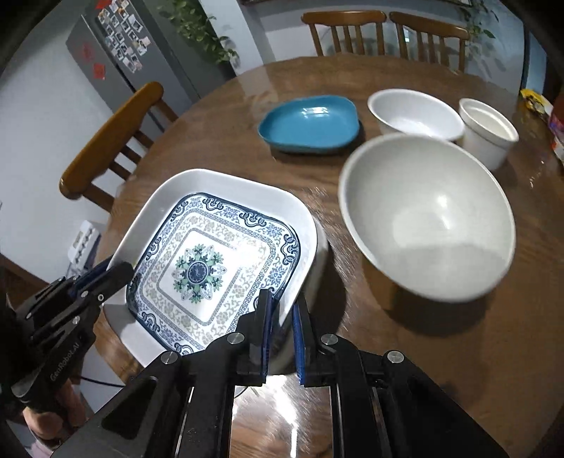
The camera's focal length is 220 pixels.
Q1. Which of the blue plate located at 310,123 or the spot at pixel 328,171 is the shorter distance from the camera?
A1. spot at pixel 328,171

Q2. The spot at pixel 376,98 — depth? [cm]
A2. 21.6

Q3. From the camera, how far is the large white bowl located at 427,215? [cm]
A3. 16.4

Q4. Checking: how far is the blue plate located at 310,123 from the spot at pixel 216,274? [cm]
A4. 24.5

Q5. Tell me the distance from the viewpoint to the spot at pixel 437,180. [cm]
A5. 15.6

Q6. Distance of the large white bowl located at 427,215 relative to the spot at pixel 212,82? [cm]
A6. 143.8

Q7. Depth estimate for the spot at pixel 212,82, please. [cm]
A7. 105.7

